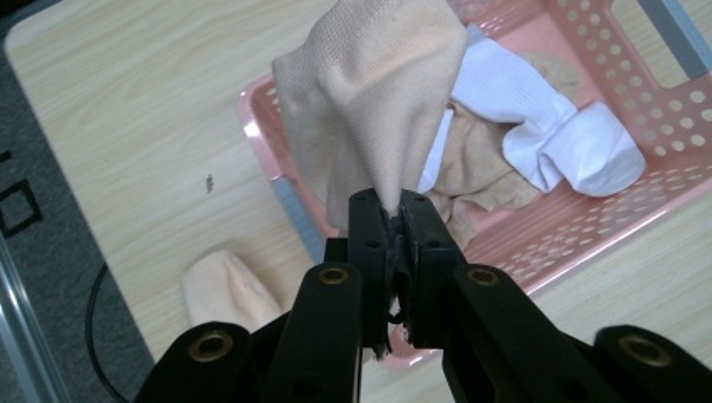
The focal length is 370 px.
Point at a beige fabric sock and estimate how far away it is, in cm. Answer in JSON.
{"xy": [229, 298], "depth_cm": 30.5}
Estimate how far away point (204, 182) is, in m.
0.322
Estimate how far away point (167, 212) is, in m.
0.320
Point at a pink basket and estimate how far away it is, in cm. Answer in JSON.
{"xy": [534, 239], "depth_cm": 30.4}
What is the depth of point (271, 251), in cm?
31.8
